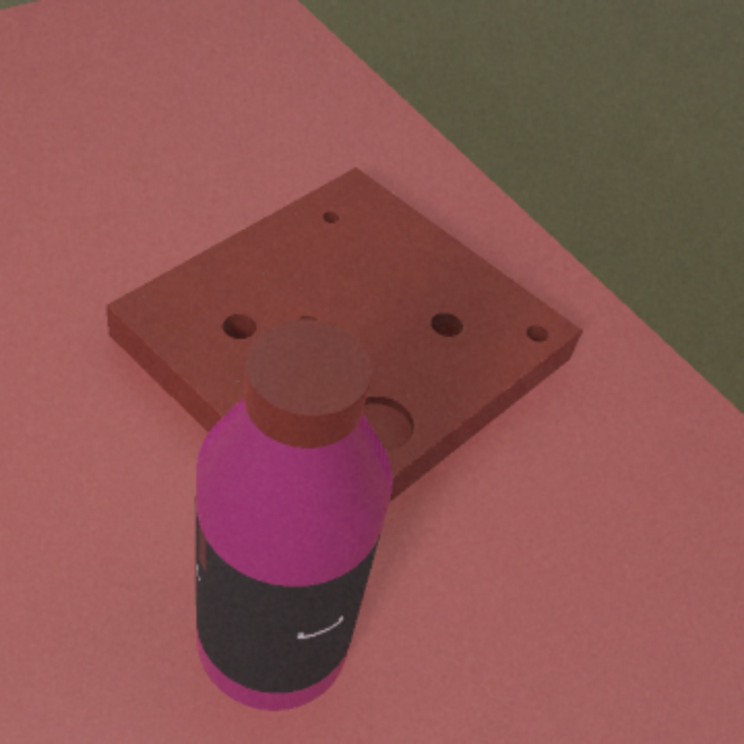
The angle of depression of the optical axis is 49°.
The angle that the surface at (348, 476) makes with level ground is 65°.
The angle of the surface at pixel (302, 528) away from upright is 25°.
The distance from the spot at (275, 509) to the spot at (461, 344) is 0.192 m.
